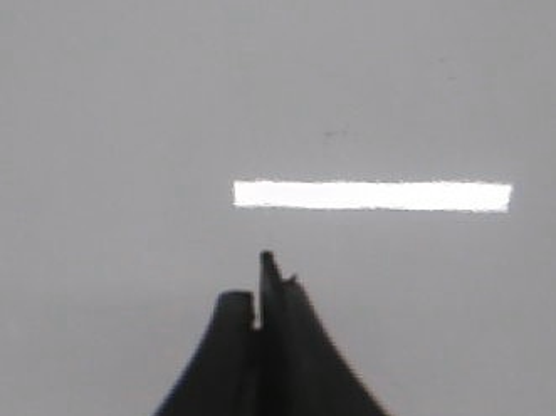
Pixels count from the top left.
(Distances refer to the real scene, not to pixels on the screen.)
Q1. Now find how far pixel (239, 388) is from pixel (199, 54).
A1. 26.6 centimeters

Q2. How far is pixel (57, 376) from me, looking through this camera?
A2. 33.6 centimeters

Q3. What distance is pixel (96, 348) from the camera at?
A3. 33.6 centimeters

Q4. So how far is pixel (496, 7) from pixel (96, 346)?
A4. 21.3 centimeters

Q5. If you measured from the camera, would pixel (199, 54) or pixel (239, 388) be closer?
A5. Pixel (239, 388)

